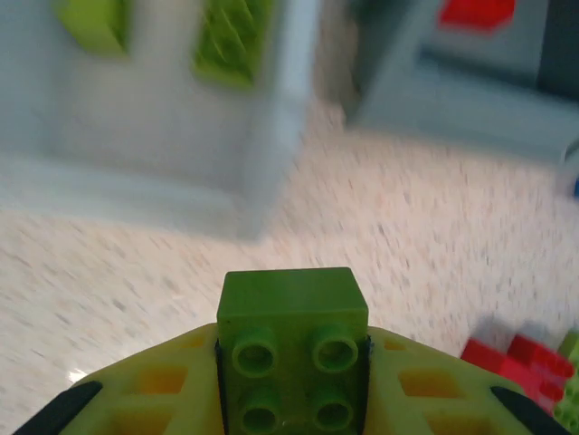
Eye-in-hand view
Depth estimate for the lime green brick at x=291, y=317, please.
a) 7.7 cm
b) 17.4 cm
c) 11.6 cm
a) 7.7 cm
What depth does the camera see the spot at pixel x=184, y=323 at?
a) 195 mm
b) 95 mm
a) 195 mm
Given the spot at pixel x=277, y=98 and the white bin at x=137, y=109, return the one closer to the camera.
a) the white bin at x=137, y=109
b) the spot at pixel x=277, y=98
b) the spot at pixel x=277, y=98
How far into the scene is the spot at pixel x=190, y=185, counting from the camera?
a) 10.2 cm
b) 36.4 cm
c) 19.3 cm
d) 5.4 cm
c) 19.3 cm
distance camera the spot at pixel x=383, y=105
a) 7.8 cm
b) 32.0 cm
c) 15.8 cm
c) 15.8 cm
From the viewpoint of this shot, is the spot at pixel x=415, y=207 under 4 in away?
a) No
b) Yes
a) No
